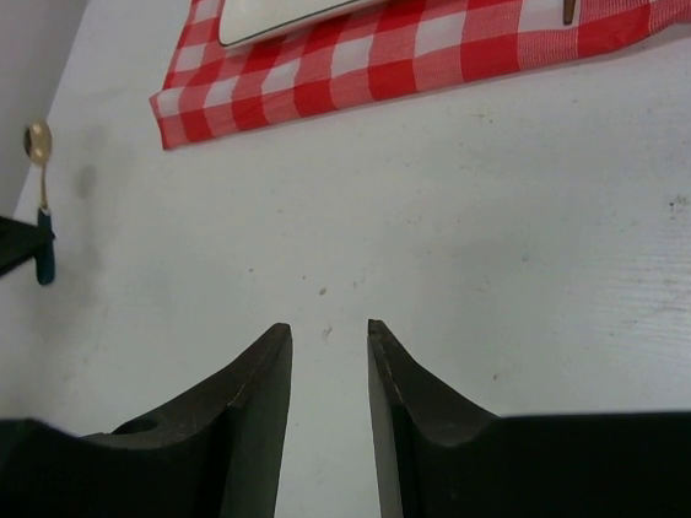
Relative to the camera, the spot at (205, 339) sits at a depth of 370 millimeters.
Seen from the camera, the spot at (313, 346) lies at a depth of 313 millimeters.
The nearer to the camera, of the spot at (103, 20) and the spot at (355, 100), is the spot at (355, 100).
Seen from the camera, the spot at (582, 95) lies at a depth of 262 millimeters.
